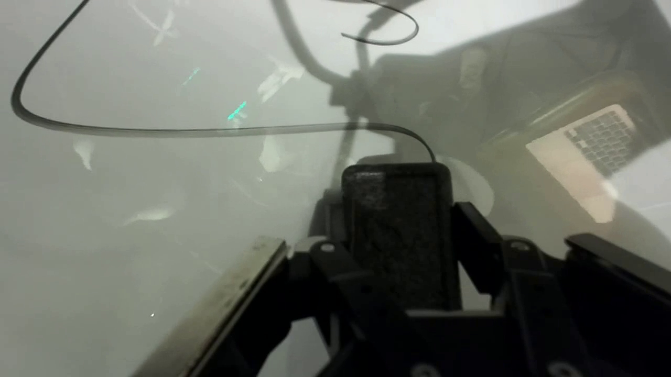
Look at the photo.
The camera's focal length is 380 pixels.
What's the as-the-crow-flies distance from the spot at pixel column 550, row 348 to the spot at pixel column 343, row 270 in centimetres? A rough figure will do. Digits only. 5
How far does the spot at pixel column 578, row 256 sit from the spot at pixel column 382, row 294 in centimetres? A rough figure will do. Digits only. 7
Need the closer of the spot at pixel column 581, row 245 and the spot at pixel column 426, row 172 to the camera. spot at pixel column 581, row 245
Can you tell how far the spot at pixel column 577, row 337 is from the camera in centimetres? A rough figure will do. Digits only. 8
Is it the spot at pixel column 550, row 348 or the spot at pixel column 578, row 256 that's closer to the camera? spot at pixel column 550, row 348
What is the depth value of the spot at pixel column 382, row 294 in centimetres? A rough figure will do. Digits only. 9
